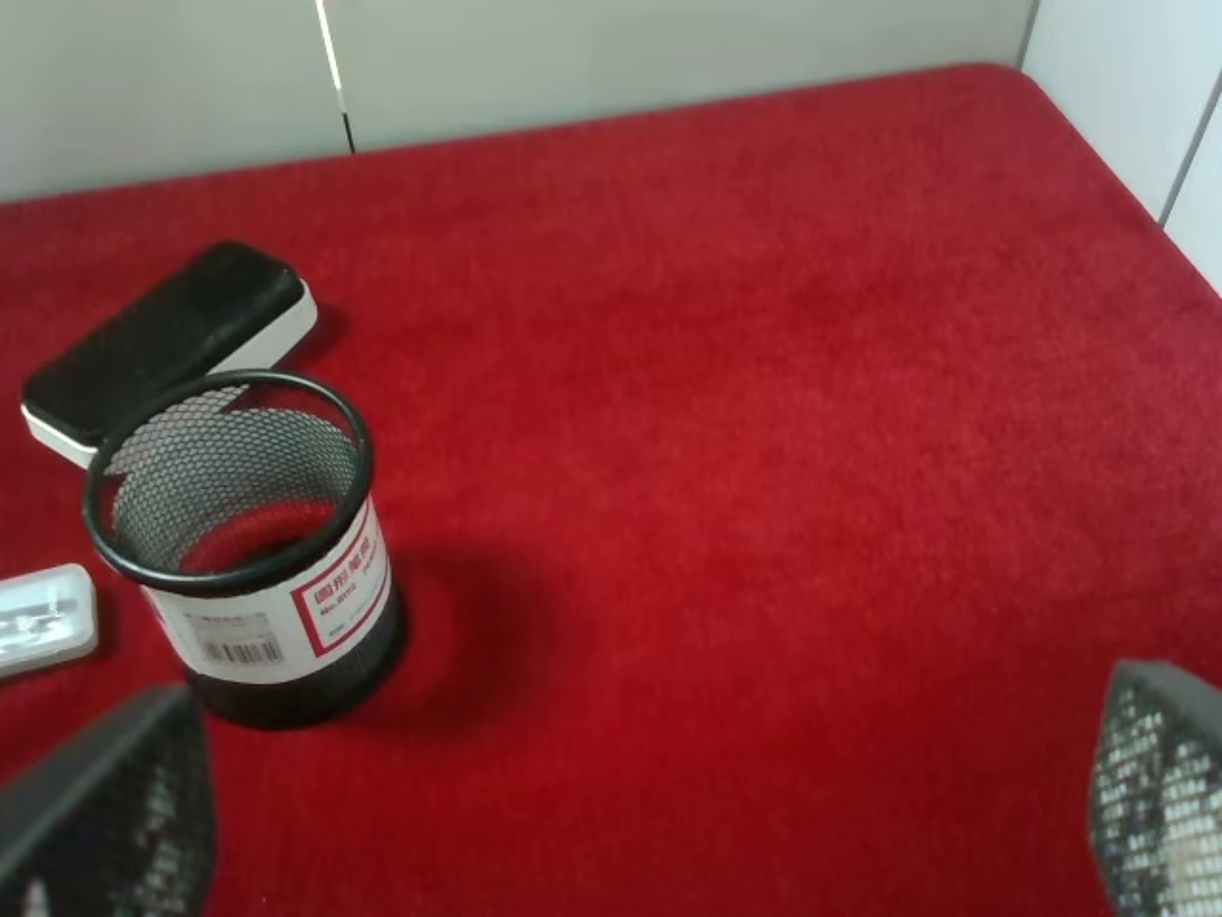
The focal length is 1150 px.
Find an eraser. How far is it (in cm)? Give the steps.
Pixel: (163, 344)
Opposite edges: (47, 444), (291, 268)
Size in pixels = √((291 − 47)² + (444 − 268)²) = 301 px
Actual size ≈ 12.8 cm
Depth = focal length × actual size / size in pixels = 1150 × 12.8 / 301 = 48.9 cm
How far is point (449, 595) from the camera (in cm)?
44.4
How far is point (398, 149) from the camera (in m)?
0.644
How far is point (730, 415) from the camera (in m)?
0.502
